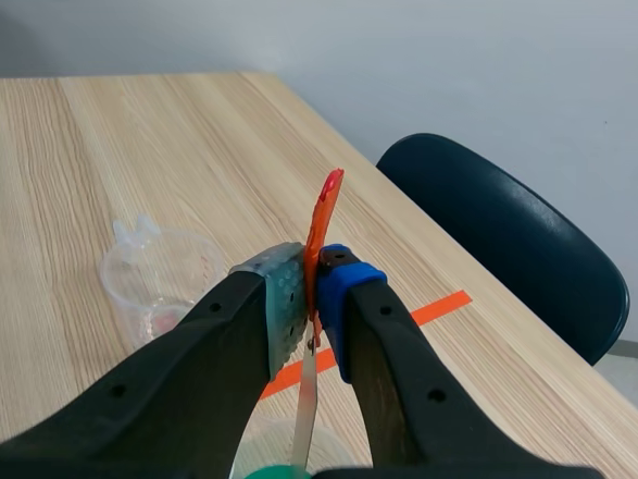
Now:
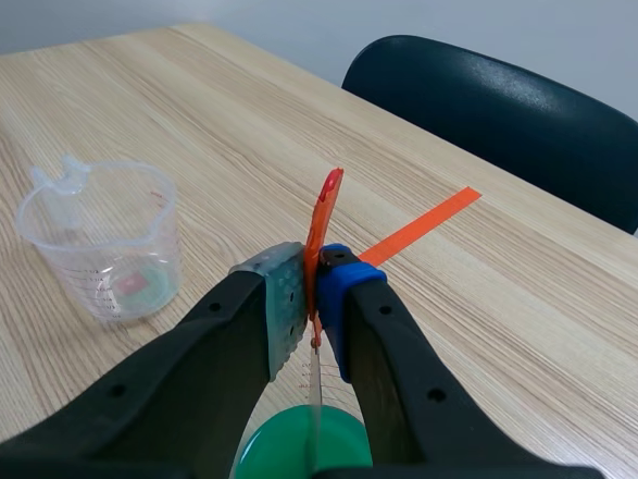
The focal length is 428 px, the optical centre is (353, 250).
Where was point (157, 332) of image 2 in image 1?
hidden
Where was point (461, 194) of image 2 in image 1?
[455, 296]
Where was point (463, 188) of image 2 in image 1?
[458, 291]
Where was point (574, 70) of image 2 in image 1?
[593, 179]
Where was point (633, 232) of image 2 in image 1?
[594, 363]
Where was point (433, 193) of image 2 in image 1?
[431, 290]
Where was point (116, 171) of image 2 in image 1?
[179, 236]
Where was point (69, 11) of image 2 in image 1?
[157, 43]
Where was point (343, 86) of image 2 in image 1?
[377, 165]
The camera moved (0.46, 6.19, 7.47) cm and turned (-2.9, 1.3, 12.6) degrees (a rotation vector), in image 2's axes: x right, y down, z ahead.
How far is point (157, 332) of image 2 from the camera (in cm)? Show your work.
Same point in image 1: hidden, so can't triangulate
Depth ≈ 30.7 cm
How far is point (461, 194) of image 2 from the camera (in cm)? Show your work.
Same point in image 1: (455, 296)
Lens distortion: small
With the camera's turn undone = (455, 296) rotated by (2.9, -1.3, -12.6) degrees = (450, 252)
Parallax in y = 252 - 194 = 58 px
Pixels from centre = 252 - 250 = 2 px
Depth = (focal length · move down - pixels from centre · move ahead) / parallax = (428 · 6.19 - 2 · 7.47) / 58 = (2649.32 - 14.94) / 58 = 2634.38 / 58 = 45.4 cm
